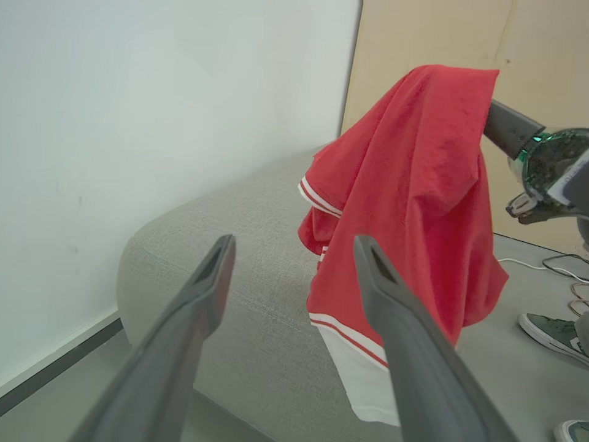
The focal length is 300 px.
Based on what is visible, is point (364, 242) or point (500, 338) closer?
point (364, 242)

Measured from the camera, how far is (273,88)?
0.95 m

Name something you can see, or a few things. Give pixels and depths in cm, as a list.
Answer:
- clothing [420, 185]: 20.0 cm

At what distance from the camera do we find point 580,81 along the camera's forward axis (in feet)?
3.60

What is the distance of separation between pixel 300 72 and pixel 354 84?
1.387 ft

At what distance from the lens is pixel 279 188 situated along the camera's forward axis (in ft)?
2.23

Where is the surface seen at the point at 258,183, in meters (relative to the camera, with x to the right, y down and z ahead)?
(-0.083, -0.087, 0.700)

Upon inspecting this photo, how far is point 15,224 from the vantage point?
44.7cm

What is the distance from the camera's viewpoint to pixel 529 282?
3.682ft

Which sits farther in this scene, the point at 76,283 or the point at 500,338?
the point at 500,338

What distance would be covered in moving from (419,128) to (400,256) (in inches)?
3.64

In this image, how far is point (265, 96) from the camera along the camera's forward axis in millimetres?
927

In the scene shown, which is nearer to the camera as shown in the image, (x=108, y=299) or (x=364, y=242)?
(x=364, y=242)

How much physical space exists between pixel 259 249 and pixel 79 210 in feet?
1.17

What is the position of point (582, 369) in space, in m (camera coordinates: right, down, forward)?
(0.799, 0.410, 0.757)

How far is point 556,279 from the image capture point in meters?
1.16

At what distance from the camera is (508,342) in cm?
82.5

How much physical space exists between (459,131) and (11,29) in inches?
22.18
